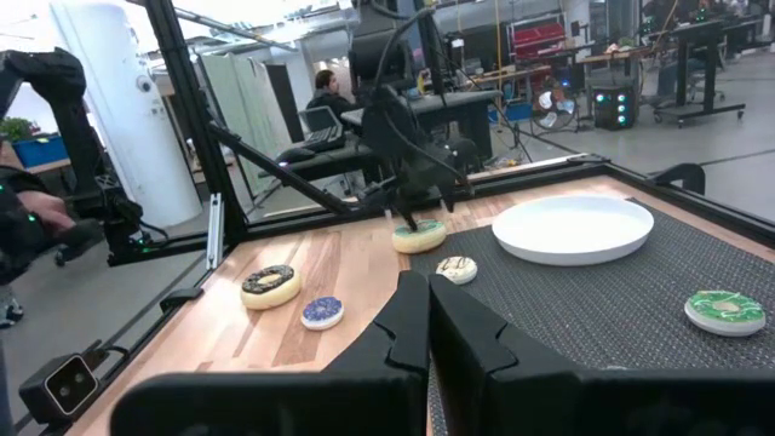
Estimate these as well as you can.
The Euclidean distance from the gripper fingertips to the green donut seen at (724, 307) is 0.339 m.
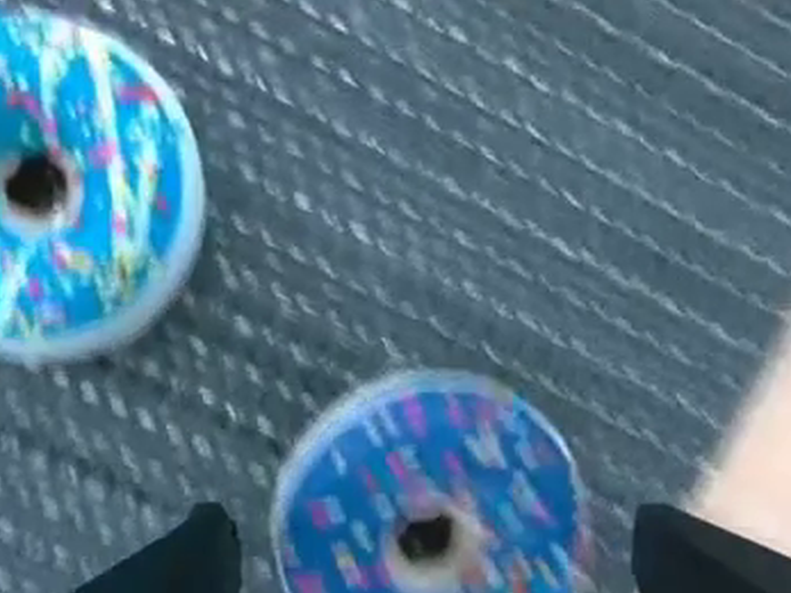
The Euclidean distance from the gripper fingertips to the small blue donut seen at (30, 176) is 0.080 m.
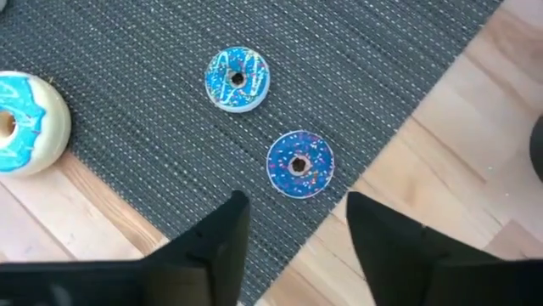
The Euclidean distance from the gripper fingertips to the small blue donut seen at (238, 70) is 0.128 m.
